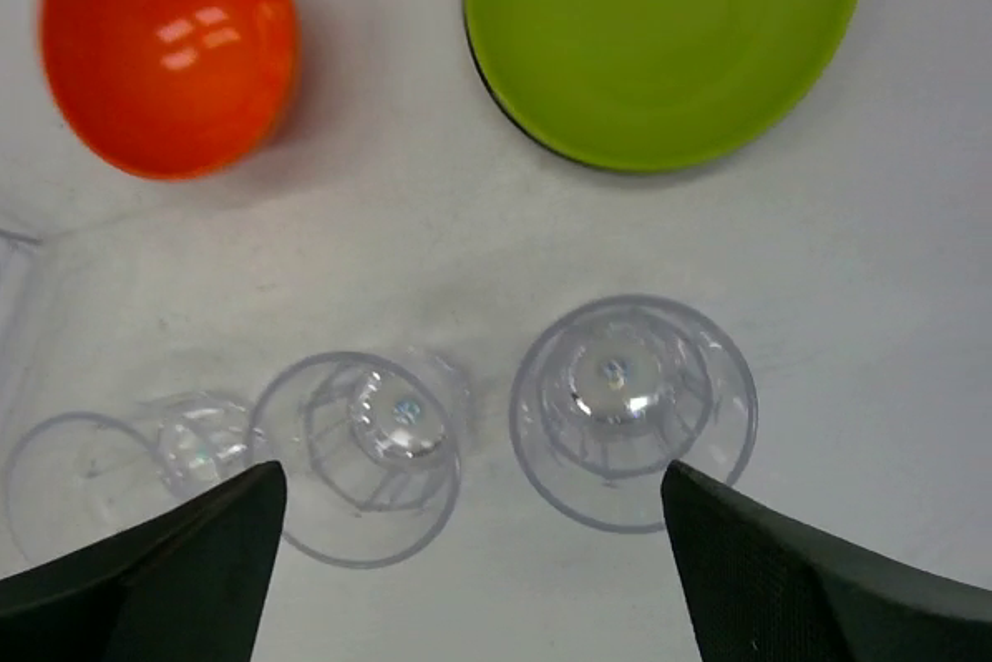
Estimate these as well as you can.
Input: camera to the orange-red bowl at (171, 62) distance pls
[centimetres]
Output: 29.2
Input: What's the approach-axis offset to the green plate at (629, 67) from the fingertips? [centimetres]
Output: 19.4
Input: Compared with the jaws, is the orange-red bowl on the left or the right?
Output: left
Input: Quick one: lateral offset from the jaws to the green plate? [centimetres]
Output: right 6.7
